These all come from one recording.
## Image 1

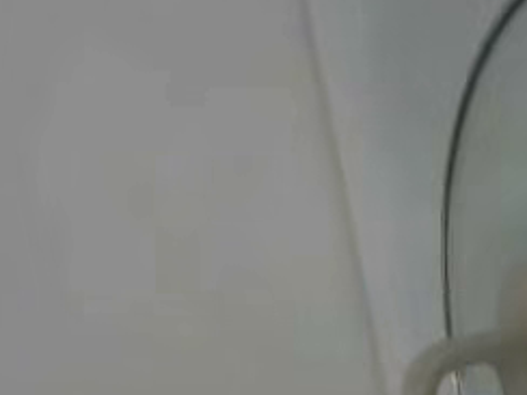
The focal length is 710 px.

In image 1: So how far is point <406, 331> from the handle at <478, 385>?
4.3 in
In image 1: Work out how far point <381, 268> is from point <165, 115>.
7.8 in
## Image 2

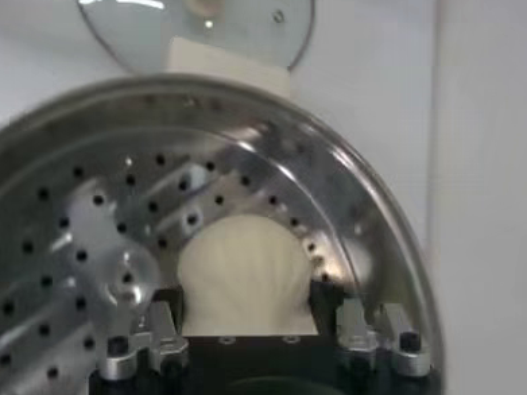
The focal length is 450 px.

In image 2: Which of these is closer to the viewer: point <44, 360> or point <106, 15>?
point <44, 360>
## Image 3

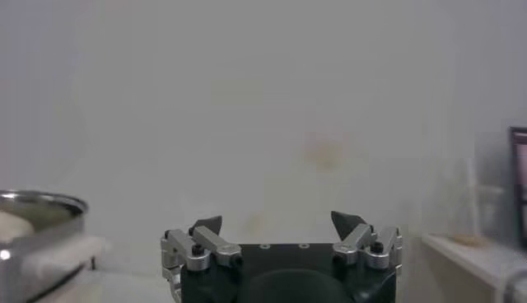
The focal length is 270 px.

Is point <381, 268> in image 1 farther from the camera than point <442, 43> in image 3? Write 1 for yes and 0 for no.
0
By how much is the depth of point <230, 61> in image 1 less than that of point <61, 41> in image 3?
4.6 in
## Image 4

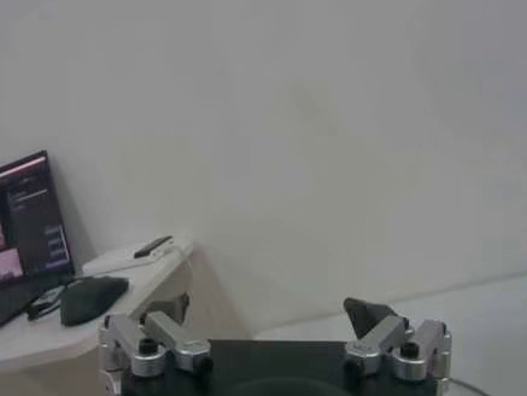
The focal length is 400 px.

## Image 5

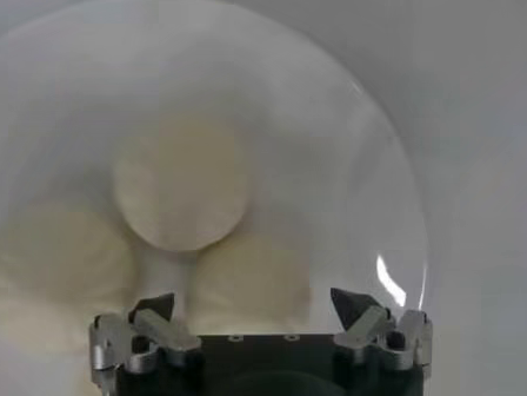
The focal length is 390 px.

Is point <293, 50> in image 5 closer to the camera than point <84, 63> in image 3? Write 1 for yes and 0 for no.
1
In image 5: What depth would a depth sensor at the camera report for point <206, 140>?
8.7 in
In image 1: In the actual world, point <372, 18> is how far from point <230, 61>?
6.8 in
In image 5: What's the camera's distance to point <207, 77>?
8.7 in
